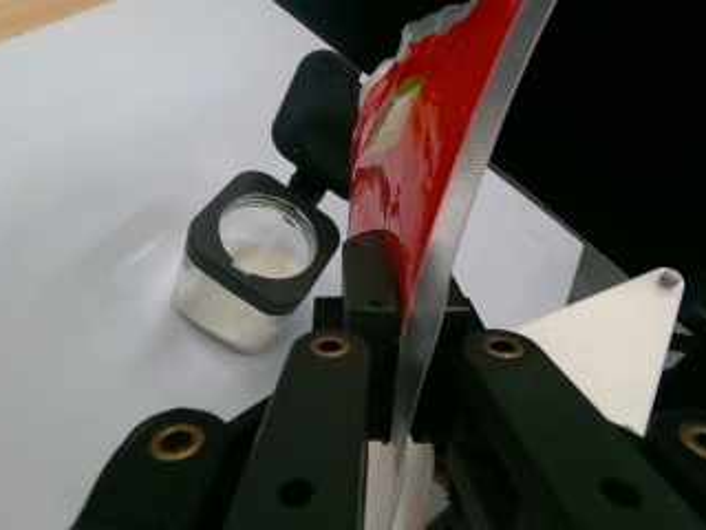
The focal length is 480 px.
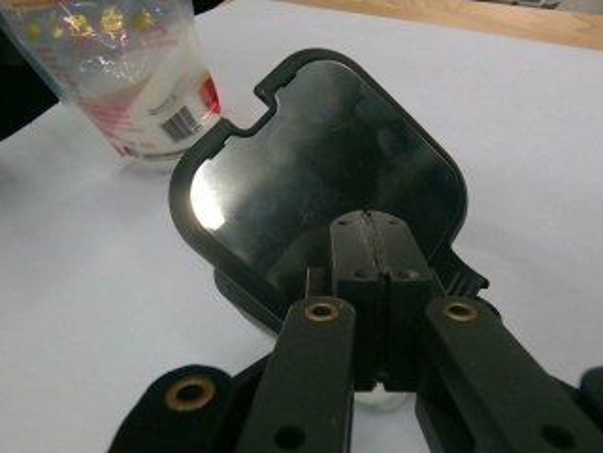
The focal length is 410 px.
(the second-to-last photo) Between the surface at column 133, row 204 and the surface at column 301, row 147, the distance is 140 mm.
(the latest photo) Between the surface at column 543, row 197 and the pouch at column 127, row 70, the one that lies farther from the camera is the pouch at column 127, row 70.
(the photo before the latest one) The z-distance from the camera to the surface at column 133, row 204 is 332 mm.
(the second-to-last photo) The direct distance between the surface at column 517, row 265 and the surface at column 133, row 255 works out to 342 mm.
